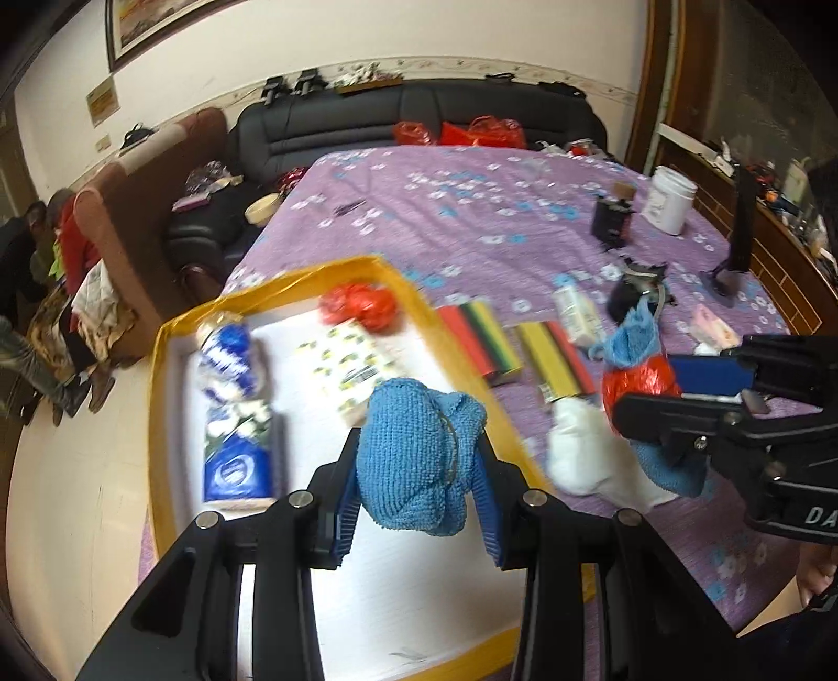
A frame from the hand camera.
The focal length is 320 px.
Does the blue cloth seen at (420,434) or the lemon-print tissue pack seen at (347,365) sit farther from the camera?
the lemon-print tissue pack

Is the blue cloth seen at (420,434) small enough across to fit a 6.7 centimetres opening? (Y/N)
Y

What's the camera's distance to the yellow-rimmed tray seen at (426,571), in centimeters? A rough figure will do. Say it as you would aloud.
sixteen centimetres

